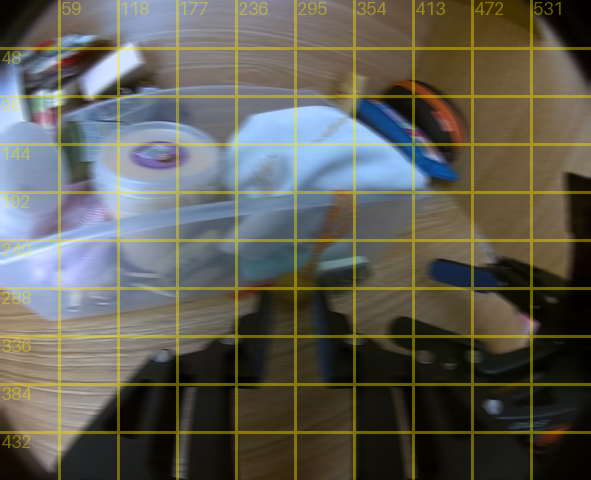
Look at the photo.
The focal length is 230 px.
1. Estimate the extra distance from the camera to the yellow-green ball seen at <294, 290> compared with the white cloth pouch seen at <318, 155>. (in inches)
Around 1.5in.
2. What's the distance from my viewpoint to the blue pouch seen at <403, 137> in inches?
Around 9.8in.
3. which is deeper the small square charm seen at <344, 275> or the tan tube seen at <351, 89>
The tan tube.
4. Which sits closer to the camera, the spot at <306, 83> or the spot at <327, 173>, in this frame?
The spot at <327, 173>.
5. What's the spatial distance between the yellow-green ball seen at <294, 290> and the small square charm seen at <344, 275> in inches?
Around 1.2in.
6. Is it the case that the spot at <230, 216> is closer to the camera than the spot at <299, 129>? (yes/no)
Yes.
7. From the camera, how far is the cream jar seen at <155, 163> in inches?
Around 3.3in.
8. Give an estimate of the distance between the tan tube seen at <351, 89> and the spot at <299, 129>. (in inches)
Around 10.2in.
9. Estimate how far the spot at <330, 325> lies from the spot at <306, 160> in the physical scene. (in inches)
Around 2.6in.
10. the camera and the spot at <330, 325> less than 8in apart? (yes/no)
Yes.
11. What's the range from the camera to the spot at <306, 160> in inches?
Around 3.3in.
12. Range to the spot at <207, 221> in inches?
Around 2.7in.
